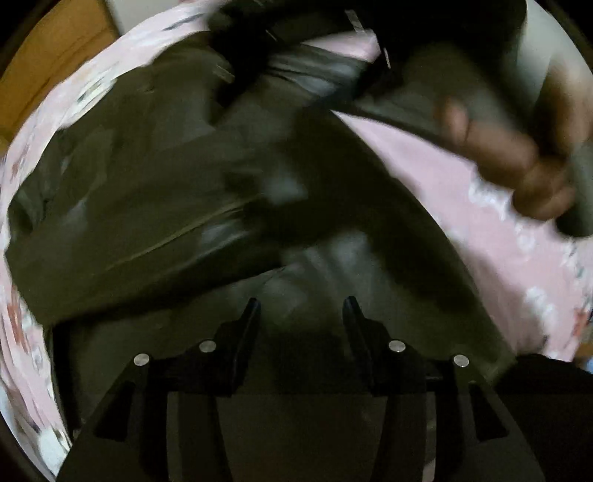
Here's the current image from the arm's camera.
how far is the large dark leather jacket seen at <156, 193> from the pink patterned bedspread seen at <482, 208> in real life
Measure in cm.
38
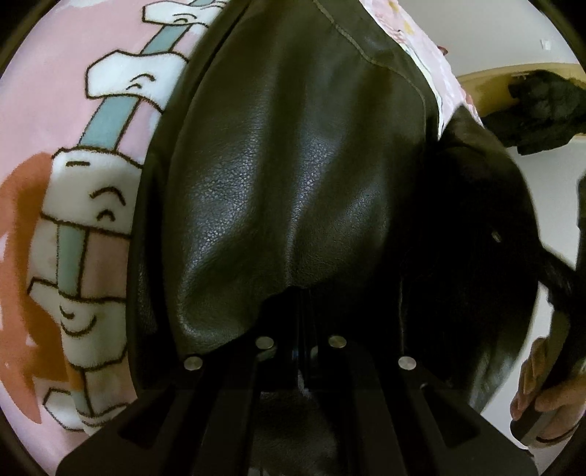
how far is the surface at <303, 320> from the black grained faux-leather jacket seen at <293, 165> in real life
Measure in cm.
7
